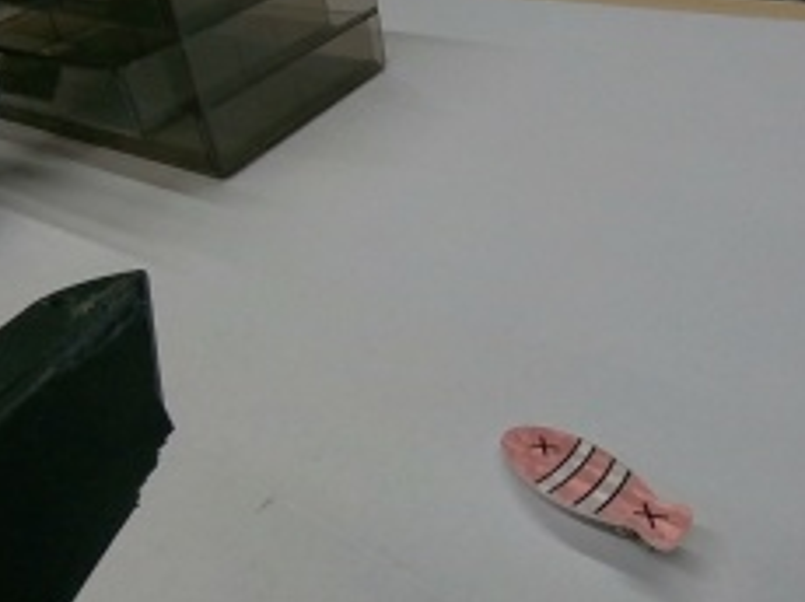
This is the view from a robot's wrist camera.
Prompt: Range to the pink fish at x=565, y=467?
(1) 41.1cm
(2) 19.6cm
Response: 2

